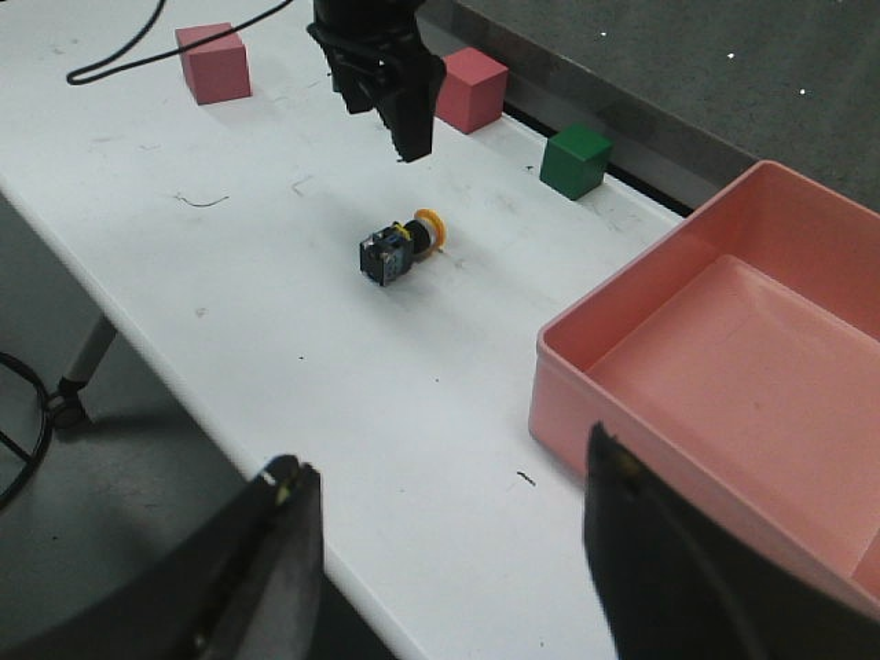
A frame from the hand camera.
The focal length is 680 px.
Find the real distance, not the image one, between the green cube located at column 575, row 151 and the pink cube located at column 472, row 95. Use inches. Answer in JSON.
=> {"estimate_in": 5.4}
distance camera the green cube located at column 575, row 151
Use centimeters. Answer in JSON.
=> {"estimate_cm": 65.9}
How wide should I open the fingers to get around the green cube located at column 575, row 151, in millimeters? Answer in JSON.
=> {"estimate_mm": 68}
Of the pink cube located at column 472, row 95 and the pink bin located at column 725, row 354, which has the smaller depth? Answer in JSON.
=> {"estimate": "pink bin"}
